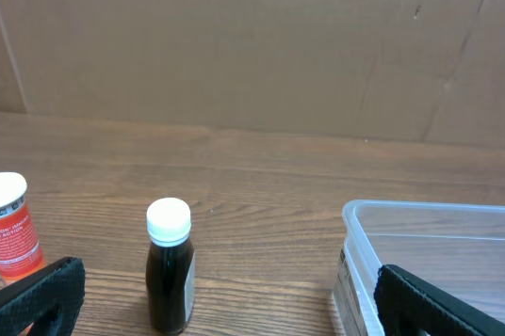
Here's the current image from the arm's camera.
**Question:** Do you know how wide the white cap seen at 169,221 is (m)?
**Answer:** 0.028 meters

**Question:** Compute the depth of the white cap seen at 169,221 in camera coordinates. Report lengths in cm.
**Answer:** 19.8 centimeters

